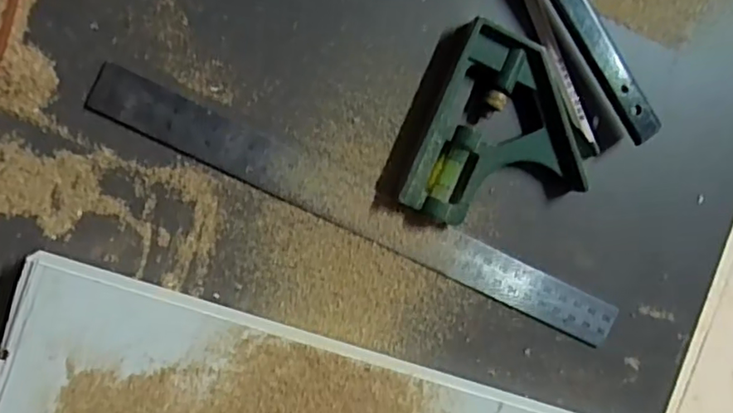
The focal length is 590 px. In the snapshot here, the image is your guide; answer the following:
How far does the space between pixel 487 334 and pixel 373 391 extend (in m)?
0.075

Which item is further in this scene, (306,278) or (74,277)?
(306,278)

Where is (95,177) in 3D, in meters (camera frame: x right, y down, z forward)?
(-0.134, -0.014, 0.291)

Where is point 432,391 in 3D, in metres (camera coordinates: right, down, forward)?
(0.035, 0.098, 0.309)

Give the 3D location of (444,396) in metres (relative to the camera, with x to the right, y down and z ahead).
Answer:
(0.041, 0.101, 0.311)

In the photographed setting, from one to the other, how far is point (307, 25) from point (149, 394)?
0.200m

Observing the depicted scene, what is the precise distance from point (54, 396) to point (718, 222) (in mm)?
373

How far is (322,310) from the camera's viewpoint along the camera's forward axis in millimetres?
316

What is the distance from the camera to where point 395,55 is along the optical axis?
31.0 centimetres

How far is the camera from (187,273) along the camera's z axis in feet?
0.994

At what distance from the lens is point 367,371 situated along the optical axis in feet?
0.992

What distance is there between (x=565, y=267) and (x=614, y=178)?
58mm

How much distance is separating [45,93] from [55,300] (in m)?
0.099

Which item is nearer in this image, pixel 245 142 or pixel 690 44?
pixel 245 142

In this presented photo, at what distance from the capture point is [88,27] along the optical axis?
285 millimetres

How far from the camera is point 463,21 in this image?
1.025 feet

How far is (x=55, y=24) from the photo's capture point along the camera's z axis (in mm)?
282

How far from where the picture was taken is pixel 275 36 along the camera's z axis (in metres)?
0.299

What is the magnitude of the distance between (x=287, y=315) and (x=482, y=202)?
0.402 ft

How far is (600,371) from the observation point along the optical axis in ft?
1.128
